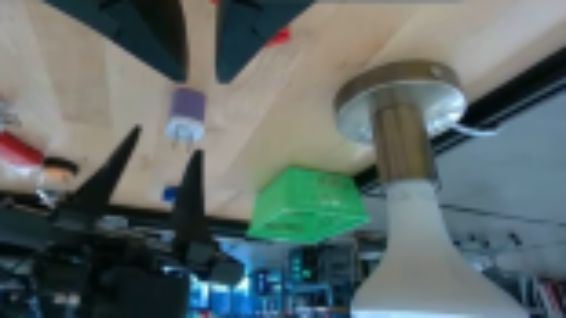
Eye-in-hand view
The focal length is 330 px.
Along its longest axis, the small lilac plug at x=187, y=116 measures 0.044 m.
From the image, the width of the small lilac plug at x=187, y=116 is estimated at 0.030 m.
